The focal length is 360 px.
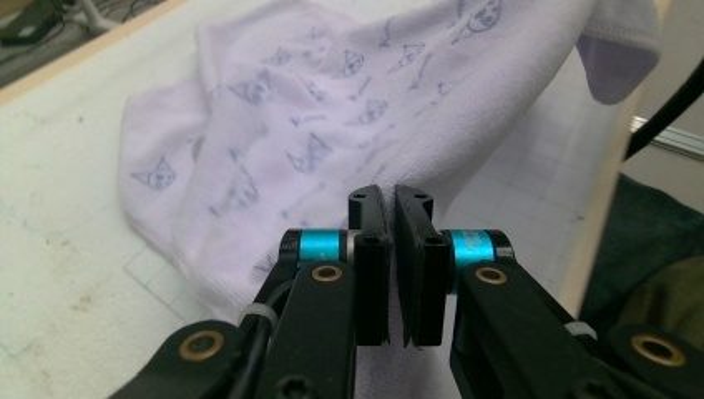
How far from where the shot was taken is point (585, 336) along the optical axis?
6.0 cm

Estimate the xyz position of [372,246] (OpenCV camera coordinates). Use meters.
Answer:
(0.005, 0.011, 0.081)

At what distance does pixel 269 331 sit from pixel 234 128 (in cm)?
24.4

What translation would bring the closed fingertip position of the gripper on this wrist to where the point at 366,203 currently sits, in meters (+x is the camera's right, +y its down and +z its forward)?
(-0.006, -0.006, -0.010)

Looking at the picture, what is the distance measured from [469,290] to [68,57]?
0.512 metres

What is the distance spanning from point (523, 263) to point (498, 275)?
0.173 meters

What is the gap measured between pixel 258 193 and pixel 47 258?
0.152 meters

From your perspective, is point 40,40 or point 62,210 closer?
point 62,210

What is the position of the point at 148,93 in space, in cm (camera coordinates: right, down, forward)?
(-19.4, -10.1, 34.1)

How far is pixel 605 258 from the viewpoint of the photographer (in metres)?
0.322

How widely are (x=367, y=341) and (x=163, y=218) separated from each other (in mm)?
224

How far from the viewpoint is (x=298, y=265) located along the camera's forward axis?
0.281ft

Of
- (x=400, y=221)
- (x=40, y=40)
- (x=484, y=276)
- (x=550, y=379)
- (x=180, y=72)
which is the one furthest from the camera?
(x=40, y=40)

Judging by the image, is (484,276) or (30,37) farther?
(30,37)

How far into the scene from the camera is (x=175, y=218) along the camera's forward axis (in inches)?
10.06

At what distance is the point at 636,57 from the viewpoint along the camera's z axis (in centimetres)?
20.4

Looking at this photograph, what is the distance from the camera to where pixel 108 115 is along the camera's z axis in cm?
33.8

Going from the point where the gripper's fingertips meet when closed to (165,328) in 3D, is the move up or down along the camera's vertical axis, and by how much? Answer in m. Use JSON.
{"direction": "down", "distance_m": 0.069}

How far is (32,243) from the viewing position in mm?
255

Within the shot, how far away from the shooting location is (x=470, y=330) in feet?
0.222

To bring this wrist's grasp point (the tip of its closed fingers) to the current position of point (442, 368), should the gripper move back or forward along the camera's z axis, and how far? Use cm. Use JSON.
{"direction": "forward", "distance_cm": 7.5}

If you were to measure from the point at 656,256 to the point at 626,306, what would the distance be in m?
0.060

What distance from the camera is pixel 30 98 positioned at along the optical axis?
0.361 metres

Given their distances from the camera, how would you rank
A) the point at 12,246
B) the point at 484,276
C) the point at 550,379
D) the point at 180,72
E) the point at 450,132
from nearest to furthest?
the point at 550,379
the point at 484,276
the point at 450,132
the point at 12,246
the point at 180,72

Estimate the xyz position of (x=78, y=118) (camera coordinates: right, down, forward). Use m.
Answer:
(-0.258, -0.076, 0.337)

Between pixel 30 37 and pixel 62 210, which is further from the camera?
pixel 30 37

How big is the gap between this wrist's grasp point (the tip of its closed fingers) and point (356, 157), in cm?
15.8
